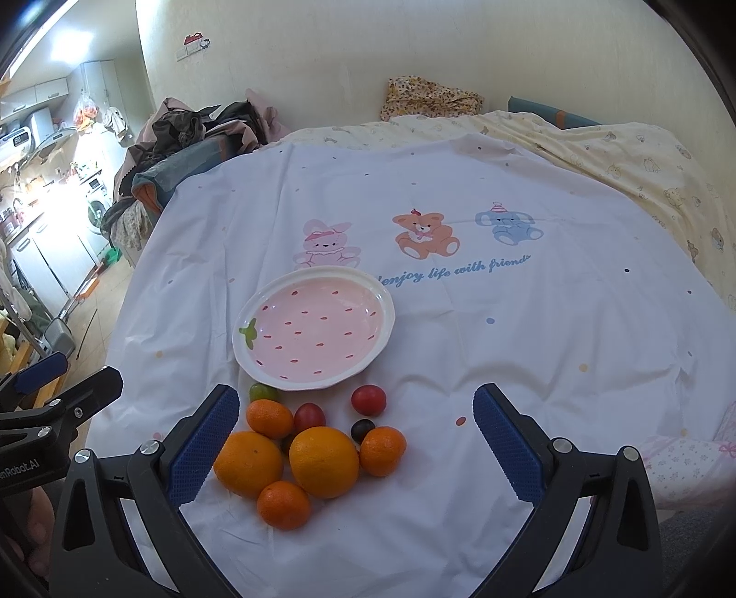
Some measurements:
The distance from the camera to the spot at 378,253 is 440 mm.
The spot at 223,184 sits 640 mm from the camera.
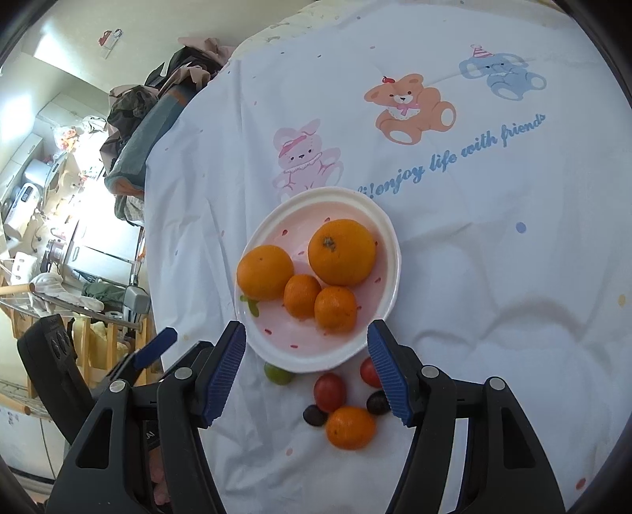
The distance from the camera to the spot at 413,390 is 67 mm.
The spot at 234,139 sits 429 mm from the camera.
